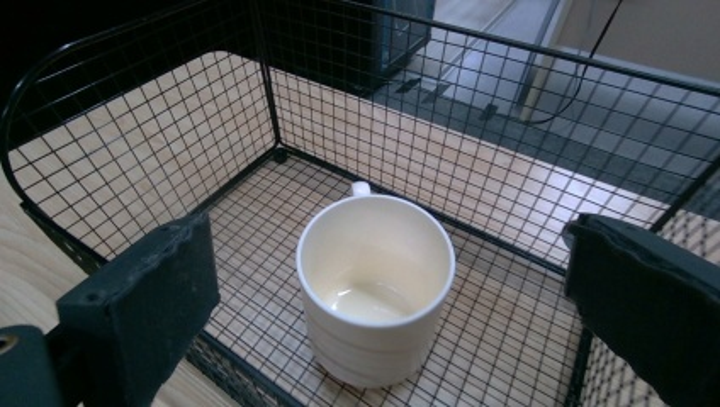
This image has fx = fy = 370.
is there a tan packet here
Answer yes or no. no
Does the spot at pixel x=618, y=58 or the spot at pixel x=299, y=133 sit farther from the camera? spot at pixel x=618, y=58
